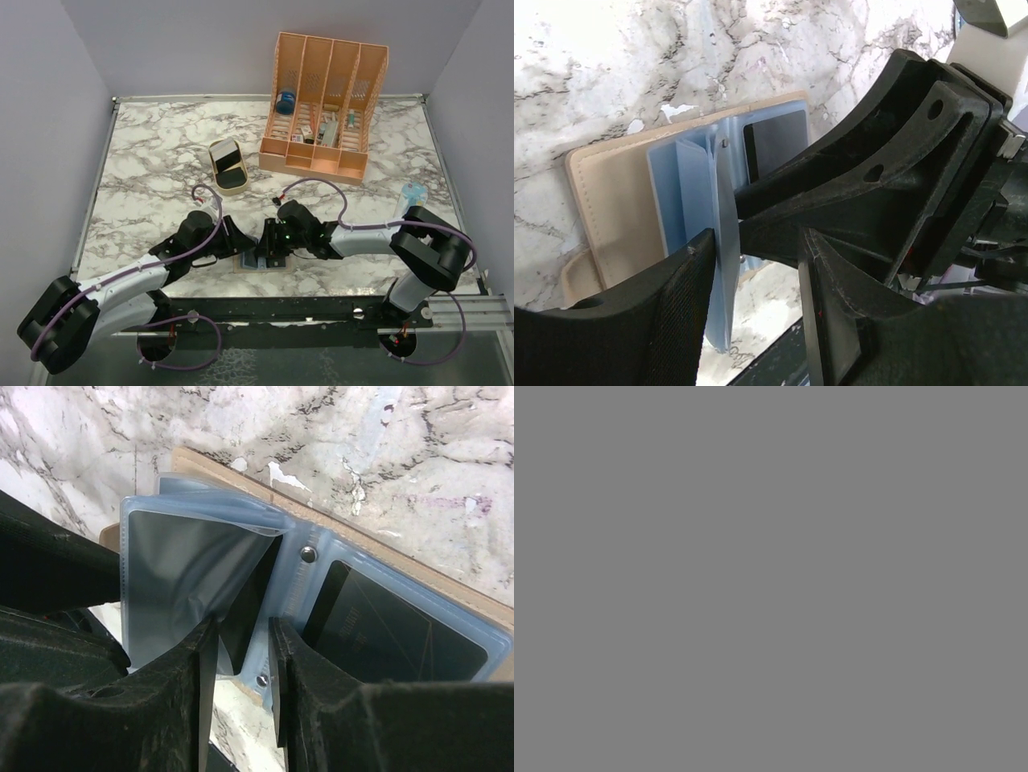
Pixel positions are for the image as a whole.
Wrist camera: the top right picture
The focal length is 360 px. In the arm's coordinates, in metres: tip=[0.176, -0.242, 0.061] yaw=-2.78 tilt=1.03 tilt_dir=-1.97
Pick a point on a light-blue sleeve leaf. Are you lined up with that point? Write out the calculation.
Light-blue sleeve leaf: pixel (725, 227)
Spot straight below the gripper: (727, 227)
Gap right in the picture ≈ -0.002 m
Gap up in the picture ≈ 0.001 m
Picture right, in the arm's axes = (cos(yaw), sin(yaw)) = (cos(-2.78), sin(-2.78)) = (-0.935, -0.354)
Picture up, in the arm's axes = (-sin(yaw), cos(yaw)) = (0.354, -0.935)
Move = gap right × picture right + gap up × picture up = -0.002 × (-0.935, -0.354) + 0.001 × (0.354, -0.935) = (0.002, 0.000) m
Goal = tip + move = (0.176, -0.242) + (0.002, 0.000) = (0.178, -0.242) m
Distance to move = √(0.002² + 0.000²) = 0.002 m
Lined up (within 0.02 m)? 0.002 < 0.02, so yes
